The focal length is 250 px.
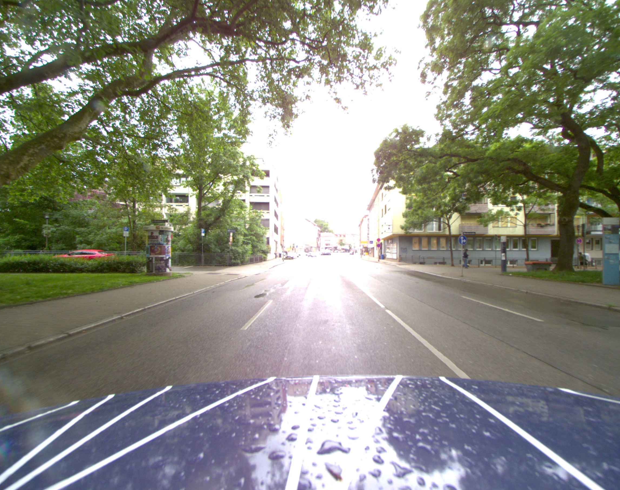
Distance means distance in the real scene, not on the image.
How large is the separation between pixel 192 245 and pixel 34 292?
55.5 ft

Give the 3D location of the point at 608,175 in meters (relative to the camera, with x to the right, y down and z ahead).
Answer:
(17.44, -4.06, 13.90)

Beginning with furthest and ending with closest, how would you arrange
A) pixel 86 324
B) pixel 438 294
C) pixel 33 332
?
pixel 438 294
pixel 86 324
pixel 33 332

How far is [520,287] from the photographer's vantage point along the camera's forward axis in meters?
10.9

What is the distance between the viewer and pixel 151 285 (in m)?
11.6

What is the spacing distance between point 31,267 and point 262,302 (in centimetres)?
1804

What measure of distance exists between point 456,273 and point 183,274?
2025cm

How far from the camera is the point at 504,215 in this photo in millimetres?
28845

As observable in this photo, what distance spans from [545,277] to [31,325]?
65.5 ft

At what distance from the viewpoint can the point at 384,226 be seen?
40894 millimetres

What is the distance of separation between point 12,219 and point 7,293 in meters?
27.2

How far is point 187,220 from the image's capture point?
112ft

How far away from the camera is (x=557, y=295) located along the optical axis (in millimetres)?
8878

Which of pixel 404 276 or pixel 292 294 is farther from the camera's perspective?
pixel 404 276

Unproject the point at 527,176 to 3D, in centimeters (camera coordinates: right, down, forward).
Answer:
(1258, -395, 1393)

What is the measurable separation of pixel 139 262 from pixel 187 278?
14.5 ft

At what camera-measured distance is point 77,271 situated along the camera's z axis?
52.1ft

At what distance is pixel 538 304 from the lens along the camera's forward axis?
310 inches

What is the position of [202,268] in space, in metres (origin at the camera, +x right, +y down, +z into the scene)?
(-9.23, 2.06, 21.45)

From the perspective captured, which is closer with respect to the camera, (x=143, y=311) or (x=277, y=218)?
(x=143, y=311)

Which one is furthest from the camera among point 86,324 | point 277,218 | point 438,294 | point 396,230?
point 277,218

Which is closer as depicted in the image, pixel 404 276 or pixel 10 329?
pixel 10 329

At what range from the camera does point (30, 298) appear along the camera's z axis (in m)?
7.33
